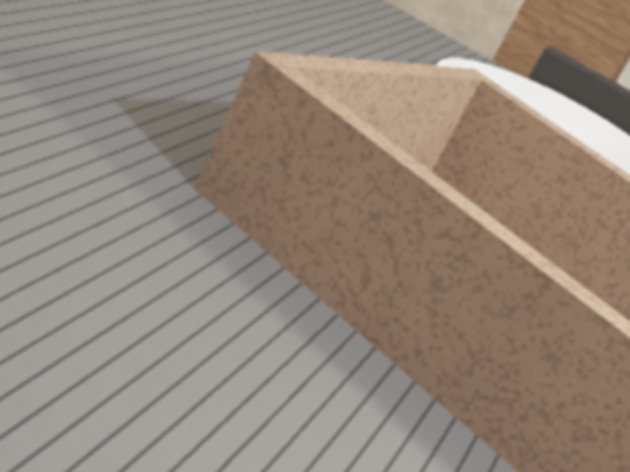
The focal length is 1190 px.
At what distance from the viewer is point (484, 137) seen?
2.260 ft

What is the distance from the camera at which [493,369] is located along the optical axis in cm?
48.2

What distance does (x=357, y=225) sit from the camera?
51.8 cm

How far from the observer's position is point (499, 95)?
2.235 ft

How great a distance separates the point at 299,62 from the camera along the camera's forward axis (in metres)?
0.561

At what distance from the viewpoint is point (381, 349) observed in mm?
515

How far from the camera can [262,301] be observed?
508 mm

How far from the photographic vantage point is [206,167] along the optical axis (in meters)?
0.570

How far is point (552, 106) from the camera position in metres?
0.979

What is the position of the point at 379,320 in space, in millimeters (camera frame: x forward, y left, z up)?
(515, -28, -37)
